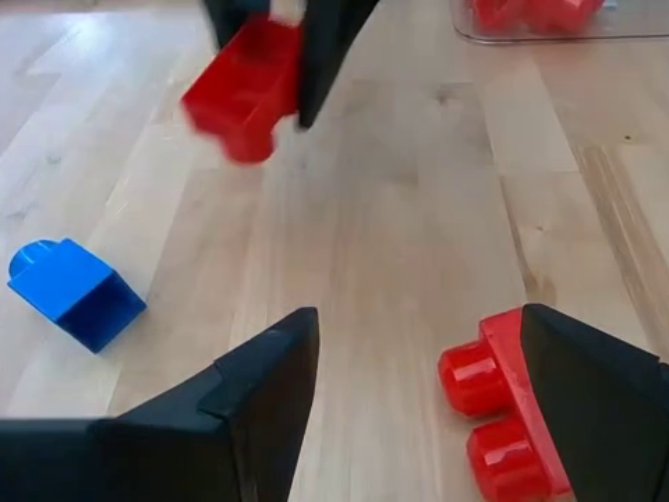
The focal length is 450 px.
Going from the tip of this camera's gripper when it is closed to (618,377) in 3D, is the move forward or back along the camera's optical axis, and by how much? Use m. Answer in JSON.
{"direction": "back", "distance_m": 0.043}

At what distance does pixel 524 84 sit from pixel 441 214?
0.461 ft

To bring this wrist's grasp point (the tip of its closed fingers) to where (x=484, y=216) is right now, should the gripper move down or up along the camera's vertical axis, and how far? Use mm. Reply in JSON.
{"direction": "up", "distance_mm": 39}

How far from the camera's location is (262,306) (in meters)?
0.225

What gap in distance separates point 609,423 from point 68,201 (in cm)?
31.0

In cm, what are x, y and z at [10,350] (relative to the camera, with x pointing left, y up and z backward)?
(15.4, -4.8, -22.9)

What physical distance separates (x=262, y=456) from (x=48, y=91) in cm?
40.7

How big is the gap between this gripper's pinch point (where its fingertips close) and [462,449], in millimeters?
89

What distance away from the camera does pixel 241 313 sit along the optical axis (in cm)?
22.4

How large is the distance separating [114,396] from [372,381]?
0.114 meters

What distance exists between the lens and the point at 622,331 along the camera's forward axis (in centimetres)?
18.8

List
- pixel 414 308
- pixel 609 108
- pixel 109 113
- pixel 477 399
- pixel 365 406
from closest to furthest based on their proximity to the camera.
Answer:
pixel 477 399
pixel 365 406
pixel 414 308
pixel 609 108
pixel 109 113

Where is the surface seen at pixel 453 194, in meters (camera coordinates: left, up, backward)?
(-0.068, 0.032, -0.253)

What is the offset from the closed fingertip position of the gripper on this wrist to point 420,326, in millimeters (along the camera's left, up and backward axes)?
(-19, -15, -97)

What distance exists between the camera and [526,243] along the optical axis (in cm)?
22.5

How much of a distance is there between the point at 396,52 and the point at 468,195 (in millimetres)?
166

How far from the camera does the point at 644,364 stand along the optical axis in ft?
0.225

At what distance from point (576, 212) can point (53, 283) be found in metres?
0.257

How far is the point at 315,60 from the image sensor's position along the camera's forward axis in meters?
0.198

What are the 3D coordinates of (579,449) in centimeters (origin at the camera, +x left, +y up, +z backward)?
(-4.4, -3.6, -7.7)

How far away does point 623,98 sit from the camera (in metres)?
0.287

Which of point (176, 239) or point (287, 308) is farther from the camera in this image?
point (176, 239)

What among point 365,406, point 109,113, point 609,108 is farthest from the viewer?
point 109,113

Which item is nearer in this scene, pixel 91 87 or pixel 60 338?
pixel 60 338

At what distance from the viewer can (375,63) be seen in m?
0.349

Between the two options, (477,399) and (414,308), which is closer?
(477,399)

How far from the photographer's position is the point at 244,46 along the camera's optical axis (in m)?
0.202
